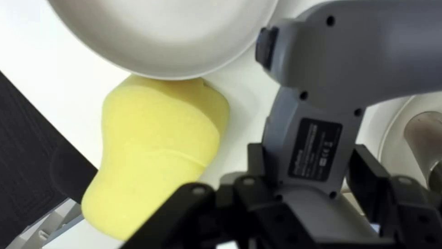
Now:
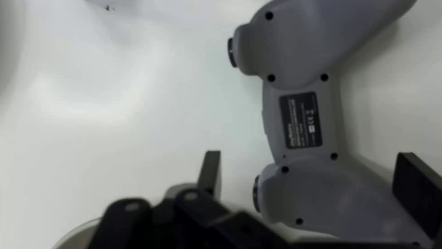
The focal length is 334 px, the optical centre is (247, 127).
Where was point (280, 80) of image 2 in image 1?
moved
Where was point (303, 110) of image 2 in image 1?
moved
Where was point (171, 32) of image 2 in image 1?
out of view
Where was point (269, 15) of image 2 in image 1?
moved
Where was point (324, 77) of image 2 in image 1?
moved
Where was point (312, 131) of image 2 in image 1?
moved
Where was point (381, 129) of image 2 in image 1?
out of view
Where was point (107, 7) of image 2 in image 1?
out of view
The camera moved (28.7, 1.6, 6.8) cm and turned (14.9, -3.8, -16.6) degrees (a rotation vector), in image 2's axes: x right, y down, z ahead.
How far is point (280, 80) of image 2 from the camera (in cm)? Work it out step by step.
Same point in image 1: it moved, so can't triangulate
Depth by eye: about 17.5 cm
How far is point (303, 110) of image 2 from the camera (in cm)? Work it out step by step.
Same point in image 1: it moved, so can't triangulate
Depth by eye: about 17.8 cm
